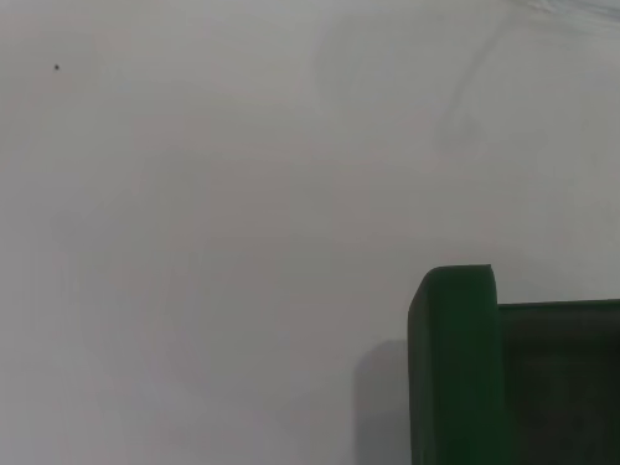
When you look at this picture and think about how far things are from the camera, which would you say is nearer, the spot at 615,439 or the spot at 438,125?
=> spot at 615,439
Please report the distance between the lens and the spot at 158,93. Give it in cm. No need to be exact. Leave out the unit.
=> 35
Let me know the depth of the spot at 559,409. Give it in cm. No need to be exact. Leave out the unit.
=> 26
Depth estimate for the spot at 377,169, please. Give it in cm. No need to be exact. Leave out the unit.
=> 31
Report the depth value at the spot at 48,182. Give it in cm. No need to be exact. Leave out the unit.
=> 35
